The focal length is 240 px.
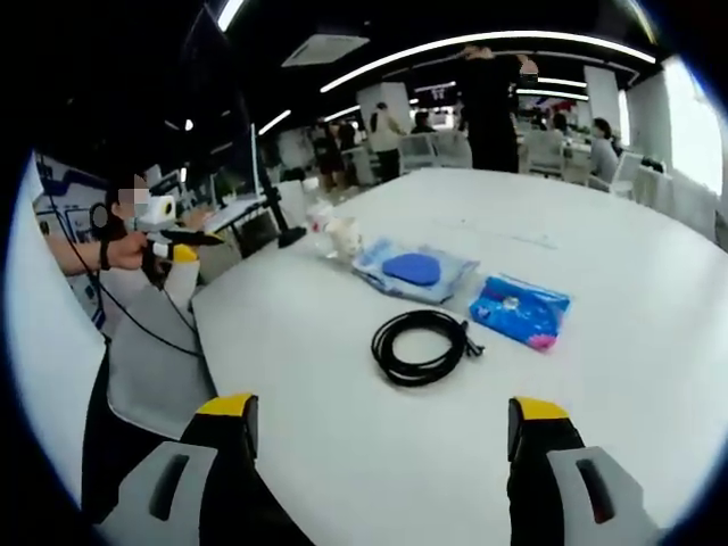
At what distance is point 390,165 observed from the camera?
295.0 cm

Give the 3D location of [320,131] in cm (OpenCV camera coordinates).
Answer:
(-102.1, -278.4, 367.0)

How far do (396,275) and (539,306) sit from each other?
23.0cm

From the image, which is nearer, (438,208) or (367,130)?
(438,208)

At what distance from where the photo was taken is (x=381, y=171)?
3.076m

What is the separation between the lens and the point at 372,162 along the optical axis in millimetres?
3479

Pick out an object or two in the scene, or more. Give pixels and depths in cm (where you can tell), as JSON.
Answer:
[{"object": "cup", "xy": [342, 238], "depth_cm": 43.9}, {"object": "counter", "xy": [637, 262]}, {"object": "blue pack", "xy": [519, 309], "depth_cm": 27.9}, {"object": "cable", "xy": [423, 345]}, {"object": "clear bag", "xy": [414, 271]}]

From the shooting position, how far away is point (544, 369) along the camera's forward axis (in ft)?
0.684

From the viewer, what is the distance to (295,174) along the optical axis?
13.922 feet

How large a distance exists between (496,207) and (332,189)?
394.3cm

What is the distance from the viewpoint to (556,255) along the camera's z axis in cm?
35.6

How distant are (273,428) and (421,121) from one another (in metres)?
3.110

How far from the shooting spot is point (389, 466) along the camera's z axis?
174 mm

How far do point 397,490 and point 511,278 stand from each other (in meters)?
0.331

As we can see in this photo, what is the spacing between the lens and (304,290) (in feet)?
1.459

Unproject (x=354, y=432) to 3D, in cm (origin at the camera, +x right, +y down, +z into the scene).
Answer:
(-2.2, 15.0, 21.1)

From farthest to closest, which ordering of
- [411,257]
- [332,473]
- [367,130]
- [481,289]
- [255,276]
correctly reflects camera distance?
[367,130], [255,276], [411,257], [481,289], [332,473]

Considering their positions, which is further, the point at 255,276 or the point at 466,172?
the point at 466,172
